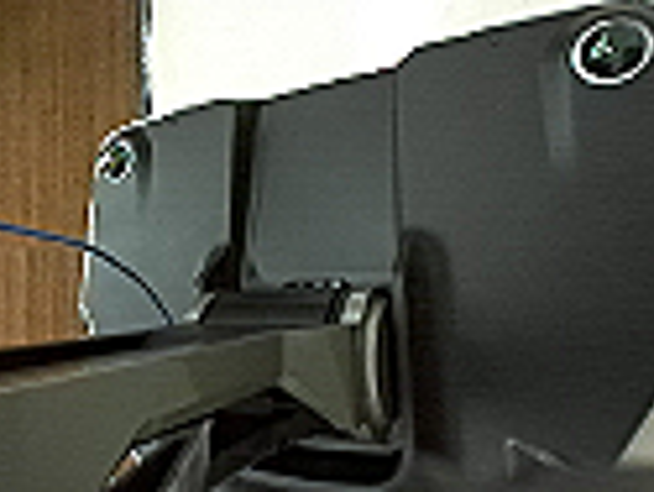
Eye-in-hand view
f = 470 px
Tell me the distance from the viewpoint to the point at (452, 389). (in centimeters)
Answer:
The point at (452, 389) sits about 39.1 cm away.
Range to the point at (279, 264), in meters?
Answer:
That's 0.520 m.
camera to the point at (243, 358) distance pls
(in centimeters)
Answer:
23.4 cm from the camera.
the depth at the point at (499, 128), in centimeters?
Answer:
It's roughly 41.9 cm from the lens.
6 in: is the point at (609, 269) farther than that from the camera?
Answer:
Yes.
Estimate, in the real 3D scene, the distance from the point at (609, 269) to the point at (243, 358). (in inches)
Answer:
My estimate is 11.7 in.
